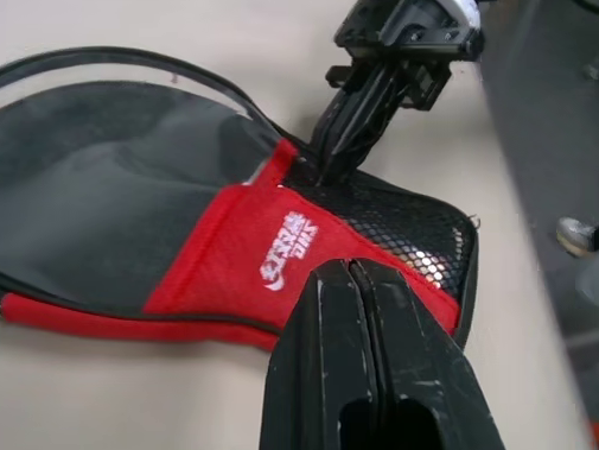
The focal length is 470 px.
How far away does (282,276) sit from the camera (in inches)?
8.00

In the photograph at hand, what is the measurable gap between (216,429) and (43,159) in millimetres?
155

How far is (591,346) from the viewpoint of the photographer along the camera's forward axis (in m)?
0.396

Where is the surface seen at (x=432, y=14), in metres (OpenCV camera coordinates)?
(0.065, -0.103, 0.228)

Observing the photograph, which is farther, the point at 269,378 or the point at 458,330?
the point at 458,330

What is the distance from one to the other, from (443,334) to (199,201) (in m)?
0.176

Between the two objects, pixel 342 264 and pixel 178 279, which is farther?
pixel 178 279

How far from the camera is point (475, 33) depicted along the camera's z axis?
217mm

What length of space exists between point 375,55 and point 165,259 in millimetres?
145

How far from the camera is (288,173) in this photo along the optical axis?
0.832 ft

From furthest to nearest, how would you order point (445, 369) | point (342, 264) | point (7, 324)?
point (7, 324) → point (342, 264) → point (445, 369)

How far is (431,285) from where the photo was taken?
20.3cm

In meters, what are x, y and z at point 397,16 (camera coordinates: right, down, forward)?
(0.048, -0.102, 0.228)

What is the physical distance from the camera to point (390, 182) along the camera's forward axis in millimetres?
281

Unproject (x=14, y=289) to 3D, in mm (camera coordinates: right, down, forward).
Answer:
(-114, 26, 188)

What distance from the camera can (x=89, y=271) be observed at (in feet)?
0.646

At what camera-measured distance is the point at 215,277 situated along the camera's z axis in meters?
0.199

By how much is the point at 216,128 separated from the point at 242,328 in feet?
0.410

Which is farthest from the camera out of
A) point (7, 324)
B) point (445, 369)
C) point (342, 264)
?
point (7, 324)

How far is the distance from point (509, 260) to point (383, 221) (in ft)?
0.273

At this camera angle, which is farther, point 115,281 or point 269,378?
point 115,281

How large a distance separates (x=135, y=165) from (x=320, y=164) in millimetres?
95

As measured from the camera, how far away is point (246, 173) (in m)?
0.250
